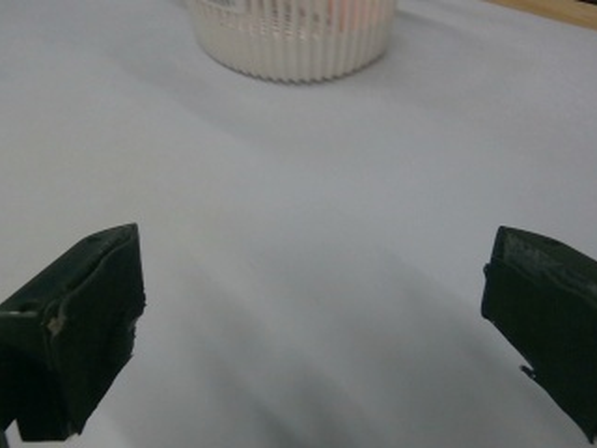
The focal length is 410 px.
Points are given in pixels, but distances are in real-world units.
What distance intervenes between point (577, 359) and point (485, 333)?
90 mm

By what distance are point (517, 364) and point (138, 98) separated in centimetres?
25.0

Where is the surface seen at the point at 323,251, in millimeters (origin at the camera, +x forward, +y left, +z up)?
(180, -11, -12)

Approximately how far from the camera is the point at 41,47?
306 mm

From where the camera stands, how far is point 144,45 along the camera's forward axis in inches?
11.96

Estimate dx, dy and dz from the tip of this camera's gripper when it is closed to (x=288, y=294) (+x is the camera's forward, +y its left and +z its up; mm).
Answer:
(53, 6, -22)

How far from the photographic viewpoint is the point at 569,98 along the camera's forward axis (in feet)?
0.831

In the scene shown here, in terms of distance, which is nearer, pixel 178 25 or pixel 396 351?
pixel 396 351

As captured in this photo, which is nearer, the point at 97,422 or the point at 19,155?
the point at 97,422

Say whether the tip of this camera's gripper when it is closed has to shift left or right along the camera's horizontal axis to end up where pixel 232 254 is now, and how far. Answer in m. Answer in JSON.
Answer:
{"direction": "left", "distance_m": 0.031}

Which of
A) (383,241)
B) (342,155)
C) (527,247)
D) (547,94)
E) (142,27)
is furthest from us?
(142,27)

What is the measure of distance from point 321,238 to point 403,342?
0.057 meters

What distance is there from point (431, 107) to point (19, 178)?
0.238m

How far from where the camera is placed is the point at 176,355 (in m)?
0.148

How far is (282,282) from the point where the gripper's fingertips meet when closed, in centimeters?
6.0

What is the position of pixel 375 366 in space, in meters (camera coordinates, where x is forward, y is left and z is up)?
(0.147, -0.027, -0.051)

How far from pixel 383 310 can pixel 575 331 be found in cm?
9.3

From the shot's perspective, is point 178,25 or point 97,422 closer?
point 97,422

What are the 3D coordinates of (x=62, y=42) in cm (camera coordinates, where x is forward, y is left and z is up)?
(31.1, 18.9, 14.6)

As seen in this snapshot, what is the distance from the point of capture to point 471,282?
0.169 meters

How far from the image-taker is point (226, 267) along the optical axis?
0.174m

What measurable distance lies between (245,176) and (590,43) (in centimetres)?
26.5

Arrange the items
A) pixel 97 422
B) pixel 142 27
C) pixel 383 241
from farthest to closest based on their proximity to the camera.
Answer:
1. pixel 142 27
2. pixel 383 241
3. pixel 97 422

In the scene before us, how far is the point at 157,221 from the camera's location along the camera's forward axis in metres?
0.191

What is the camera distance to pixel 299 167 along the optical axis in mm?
215

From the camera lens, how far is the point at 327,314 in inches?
6.29

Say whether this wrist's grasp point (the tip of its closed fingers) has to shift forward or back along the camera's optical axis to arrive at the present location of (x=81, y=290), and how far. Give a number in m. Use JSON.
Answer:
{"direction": "back", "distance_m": 0.050}
